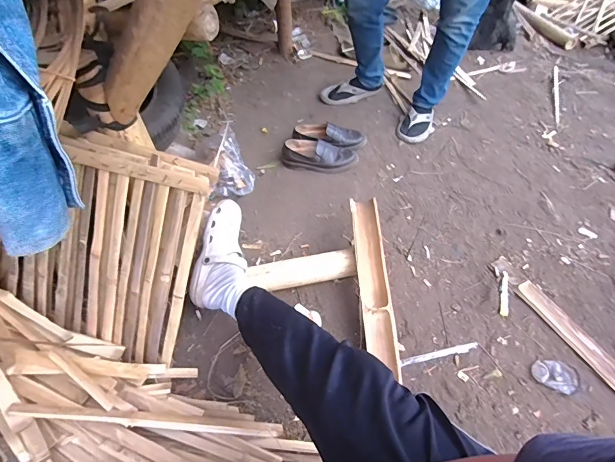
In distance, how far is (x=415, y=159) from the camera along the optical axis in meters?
1.418

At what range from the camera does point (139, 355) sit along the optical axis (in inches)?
32.89

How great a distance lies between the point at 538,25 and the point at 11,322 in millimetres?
2899

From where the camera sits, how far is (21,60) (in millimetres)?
230

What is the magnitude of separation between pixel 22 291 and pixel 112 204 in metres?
0.311

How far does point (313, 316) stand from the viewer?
986mm

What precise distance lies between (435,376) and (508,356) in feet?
0.667

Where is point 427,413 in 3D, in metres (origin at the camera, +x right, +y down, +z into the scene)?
(0.158, 0.241, 0.496)

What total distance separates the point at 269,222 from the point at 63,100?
760 millimetres

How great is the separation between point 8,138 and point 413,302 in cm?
98.0

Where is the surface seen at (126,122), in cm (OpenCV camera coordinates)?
(-37.5, -22.5, 77.6)

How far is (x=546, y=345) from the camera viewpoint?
0.971 metres

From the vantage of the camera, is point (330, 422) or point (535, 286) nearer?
point (330, 422)

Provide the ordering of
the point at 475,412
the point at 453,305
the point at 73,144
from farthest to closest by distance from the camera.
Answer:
the point at 453,305
the point at 475,412
the point at 73,144

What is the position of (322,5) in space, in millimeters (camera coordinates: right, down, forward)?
(84, -1245, 2071)

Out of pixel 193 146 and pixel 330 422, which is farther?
pixel 193 146

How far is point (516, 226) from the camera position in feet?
4.002

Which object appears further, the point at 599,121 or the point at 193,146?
the point at 599,121

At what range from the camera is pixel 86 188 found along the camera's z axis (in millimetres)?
782

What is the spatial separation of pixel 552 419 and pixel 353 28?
4.235ft

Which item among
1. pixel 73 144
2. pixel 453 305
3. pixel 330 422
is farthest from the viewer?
pixel 453 305

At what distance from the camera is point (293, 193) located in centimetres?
128.8

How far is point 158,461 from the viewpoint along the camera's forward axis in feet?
2.435
